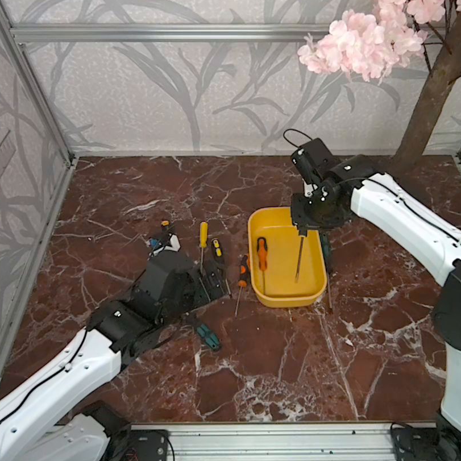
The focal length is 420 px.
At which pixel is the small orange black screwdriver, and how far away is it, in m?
(244, 262), 0.985 m
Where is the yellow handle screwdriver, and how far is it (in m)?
(203, 229), 1.047 m
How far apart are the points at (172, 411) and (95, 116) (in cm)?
78.3
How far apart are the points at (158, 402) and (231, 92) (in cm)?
74.7
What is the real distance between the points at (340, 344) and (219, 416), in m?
0.283
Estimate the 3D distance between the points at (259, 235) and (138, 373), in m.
0.407
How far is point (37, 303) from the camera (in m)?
0.940
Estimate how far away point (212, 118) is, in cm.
118.2
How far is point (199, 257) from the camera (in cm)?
100.5
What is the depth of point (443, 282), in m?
0.529
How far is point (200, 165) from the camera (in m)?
1.216
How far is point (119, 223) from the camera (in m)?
1.077
